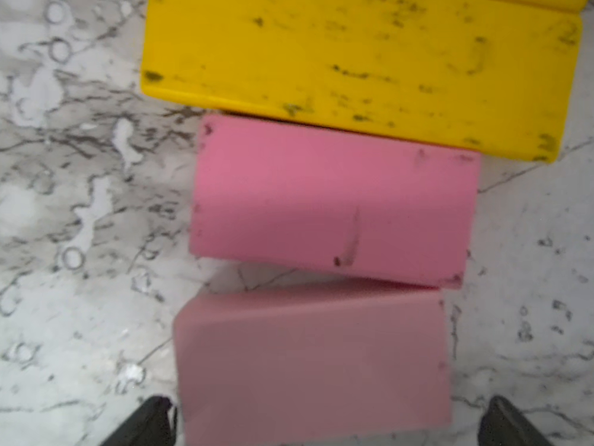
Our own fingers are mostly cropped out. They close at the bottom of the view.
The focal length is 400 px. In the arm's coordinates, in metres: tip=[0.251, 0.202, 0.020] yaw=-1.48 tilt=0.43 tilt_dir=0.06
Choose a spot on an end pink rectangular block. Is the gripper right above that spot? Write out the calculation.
End pink rectangular block: pixel (312, 364)
Where the gripper would land: (332, 406)
Offset right in the picture ≈ -0.005 m
Offset up in the picture ≈ 0.020 m
Picture right, in the arm's axes = (cos(yaw), sin(yaw)) = (cos(-1.48), sin(-1.48)) = (0.091, -0.996)
Picture up, in the arm's axes = (-sin(yaw), cos(yaw)) = (0.996, 0.091)
Move = offset right × picture right + offset up × picture up = -0.005 × (0.091, -0.996) + 0.020 × (0.996, 0.091) = (0.019, 0.007) m
Goal = tip + move = (0.251, 0.202) + (0.019, 0.007) = (0.270, 0.209) m
Length of the move = √(0.019² + 0.007²) = 0.02025 m
Lined up (within 0.02 m)? 0.02025 ≥ 0.02, so no
